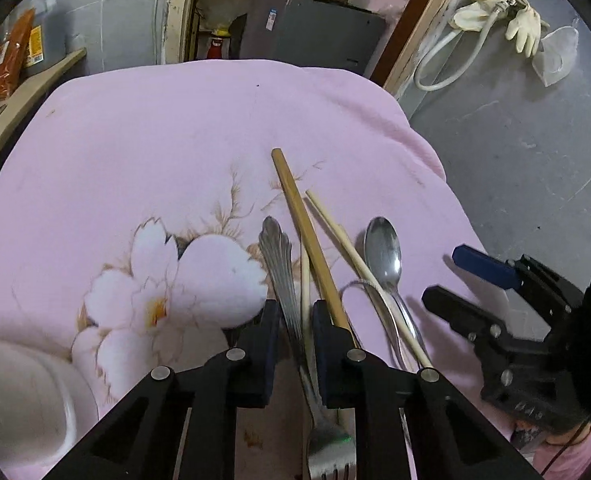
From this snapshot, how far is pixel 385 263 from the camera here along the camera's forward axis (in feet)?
0.477

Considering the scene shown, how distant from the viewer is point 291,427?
3.55 inches

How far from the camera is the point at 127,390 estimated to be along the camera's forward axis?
7.6 cm

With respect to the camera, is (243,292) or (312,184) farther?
(312,184)

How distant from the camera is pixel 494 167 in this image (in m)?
0.526

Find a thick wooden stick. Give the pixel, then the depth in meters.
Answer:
[304, 231], 0.147 meters

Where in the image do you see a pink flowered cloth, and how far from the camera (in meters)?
(164,143), 0.152 meters

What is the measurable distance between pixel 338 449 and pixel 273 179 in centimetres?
16.3

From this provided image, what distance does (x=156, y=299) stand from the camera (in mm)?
103

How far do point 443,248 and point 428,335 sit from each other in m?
0.079

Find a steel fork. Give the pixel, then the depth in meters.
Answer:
(288,295), 0.126 meters

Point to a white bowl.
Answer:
(32, 399)

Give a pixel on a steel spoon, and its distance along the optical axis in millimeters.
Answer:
(386,255), 147 millimeters

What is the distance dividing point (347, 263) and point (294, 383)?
0.251 ft

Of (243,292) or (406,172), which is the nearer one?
(243,292)

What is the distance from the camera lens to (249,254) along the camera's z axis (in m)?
0.131

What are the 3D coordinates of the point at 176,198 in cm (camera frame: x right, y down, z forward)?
(-7.2, -2.5, 13.4)

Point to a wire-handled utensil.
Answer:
(366,295)

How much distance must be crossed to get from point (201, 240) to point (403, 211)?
152 mm

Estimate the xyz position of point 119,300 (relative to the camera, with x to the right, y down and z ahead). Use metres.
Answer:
(-0.088, 0.030, 0.096)

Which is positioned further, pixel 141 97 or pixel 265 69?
pixel 265 69

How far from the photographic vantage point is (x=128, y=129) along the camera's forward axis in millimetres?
150

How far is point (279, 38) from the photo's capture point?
71.6 cm
